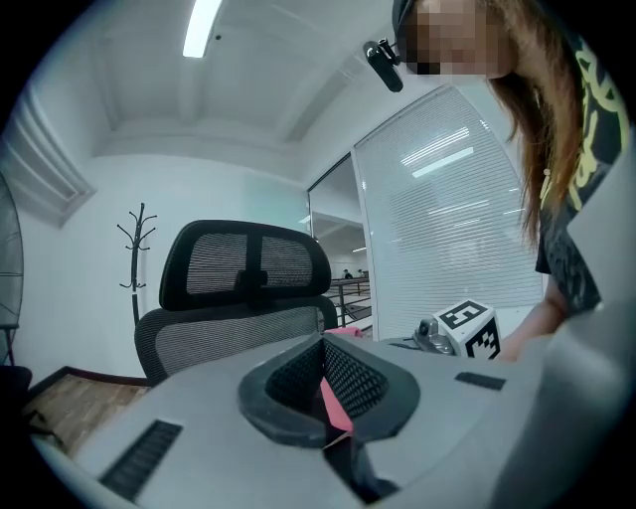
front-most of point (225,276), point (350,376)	point (350,376)
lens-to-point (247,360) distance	7 centimeters
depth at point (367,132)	117 centimeters
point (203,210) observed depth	128 centimeters
